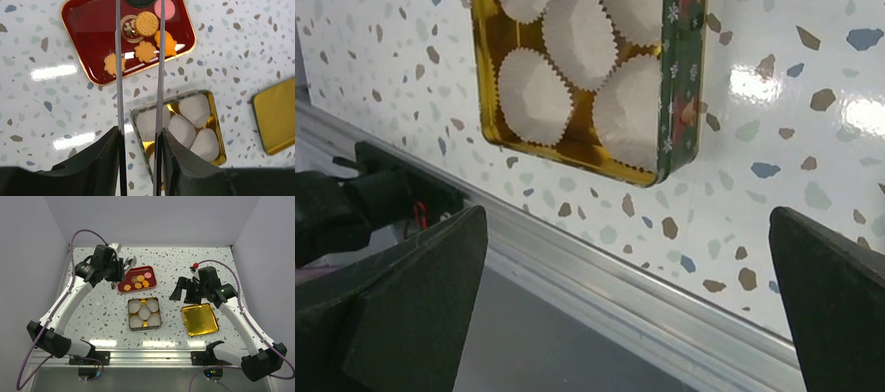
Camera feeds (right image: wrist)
Input: Give me the range from the camera to the tin at [678, 40].
[1] 29 centimeters [2] 63 centimeters [3] 14 centimeters [4] 136 centimeters
Output: 1
Input: Operator check: the tin at [678, 40] left or right of TCP?
[1] right [2] left
Output: 1
